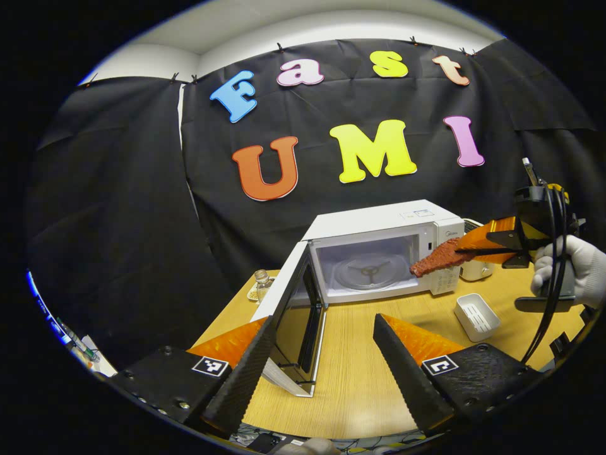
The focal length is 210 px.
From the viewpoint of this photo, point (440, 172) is 28 in away.
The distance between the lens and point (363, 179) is 32 in.
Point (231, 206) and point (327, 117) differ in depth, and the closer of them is point (327, 117).
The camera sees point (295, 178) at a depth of 33 in.
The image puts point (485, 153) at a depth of 23 in.
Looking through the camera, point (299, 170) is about 33 in away.
